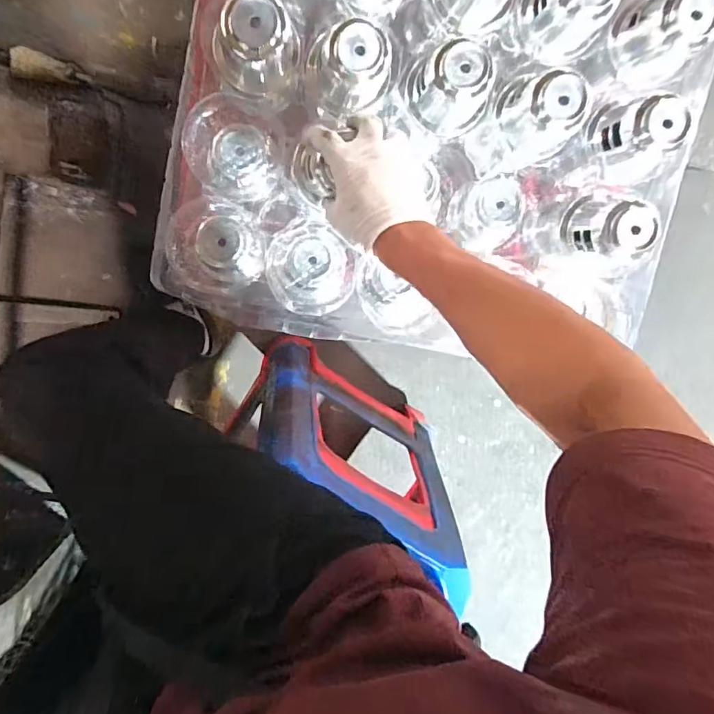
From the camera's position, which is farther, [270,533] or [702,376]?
[702,376]

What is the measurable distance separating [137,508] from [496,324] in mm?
360

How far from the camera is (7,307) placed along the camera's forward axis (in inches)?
34.87

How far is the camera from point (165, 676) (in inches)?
15.62

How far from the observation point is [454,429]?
1065 millimetres

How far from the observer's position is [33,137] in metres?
0.630

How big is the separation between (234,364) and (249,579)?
2.019ft

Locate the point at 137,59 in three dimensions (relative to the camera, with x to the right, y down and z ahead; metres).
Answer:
(-0.403, -0.544, 0.824)

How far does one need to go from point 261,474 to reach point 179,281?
237 mm

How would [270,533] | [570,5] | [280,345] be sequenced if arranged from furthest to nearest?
[280,345], [570,5], [270,533]

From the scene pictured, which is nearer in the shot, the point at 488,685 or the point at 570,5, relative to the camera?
the point at 488,685

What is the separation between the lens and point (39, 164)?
2.153 feet

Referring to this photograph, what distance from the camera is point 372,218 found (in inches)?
16.60

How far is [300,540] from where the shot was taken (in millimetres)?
431

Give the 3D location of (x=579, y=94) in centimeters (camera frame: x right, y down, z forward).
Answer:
(22.0, -26.4, 48.5)

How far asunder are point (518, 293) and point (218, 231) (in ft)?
1.148

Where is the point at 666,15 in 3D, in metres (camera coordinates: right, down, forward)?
(0.307, -0.342, 0.484)

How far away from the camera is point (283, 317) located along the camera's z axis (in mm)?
543

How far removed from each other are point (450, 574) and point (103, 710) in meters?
0.351

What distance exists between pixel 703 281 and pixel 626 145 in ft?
2.345

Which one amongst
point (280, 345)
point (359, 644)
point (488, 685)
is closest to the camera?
point (488, 685)

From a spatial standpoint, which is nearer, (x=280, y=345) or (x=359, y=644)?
(x=359, y=644)

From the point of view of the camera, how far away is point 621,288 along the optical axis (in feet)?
1.997
